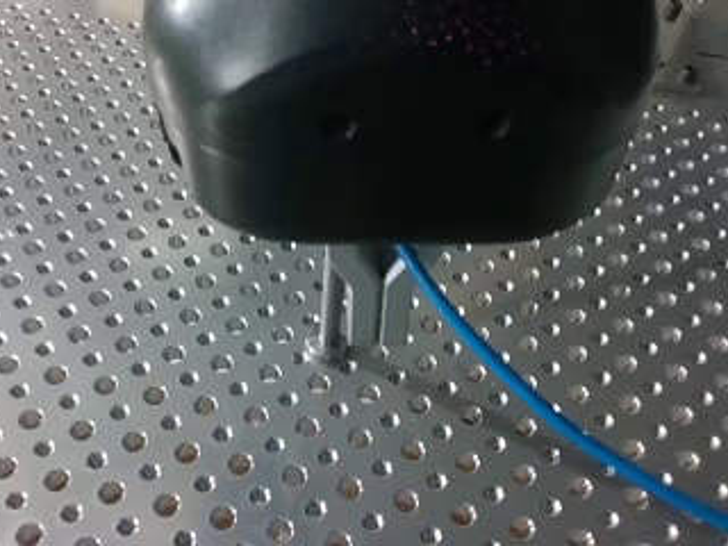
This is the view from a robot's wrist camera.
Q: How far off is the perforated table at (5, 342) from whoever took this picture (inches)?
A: Approx. 10.7 in
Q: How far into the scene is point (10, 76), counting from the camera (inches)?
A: Approx. 15.3 in
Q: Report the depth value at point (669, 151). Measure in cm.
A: Approx. 38.7 cm
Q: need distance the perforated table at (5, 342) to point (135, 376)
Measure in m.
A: Approx. 0.057 m
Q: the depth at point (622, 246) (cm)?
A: Approx. 33.5 cm
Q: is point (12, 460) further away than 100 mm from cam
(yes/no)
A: Yes
